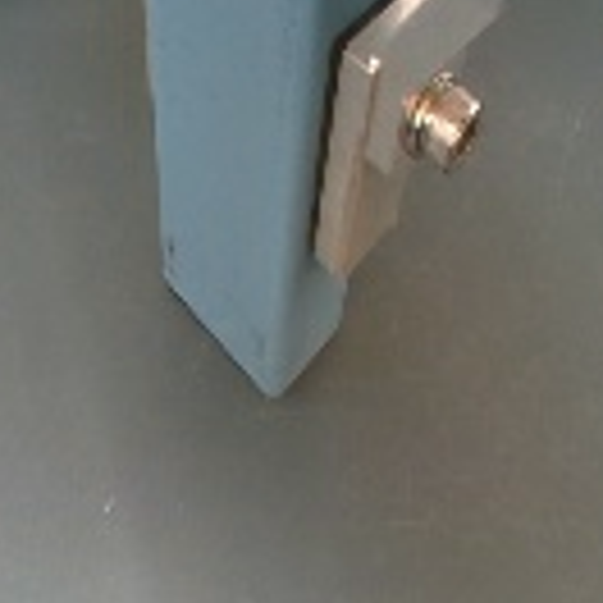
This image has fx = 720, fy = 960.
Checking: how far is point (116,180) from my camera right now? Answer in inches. around 7.9 inches
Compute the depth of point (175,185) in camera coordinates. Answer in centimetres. around 15.4 centimetres
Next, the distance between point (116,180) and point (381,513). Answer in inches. around 4.0 inches
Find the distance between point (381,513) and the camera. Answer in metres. around 0.159 metres
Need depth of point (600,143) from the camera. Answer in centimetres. around 21.9 centimetres
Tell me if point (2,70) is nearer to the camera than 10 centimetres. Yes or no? no
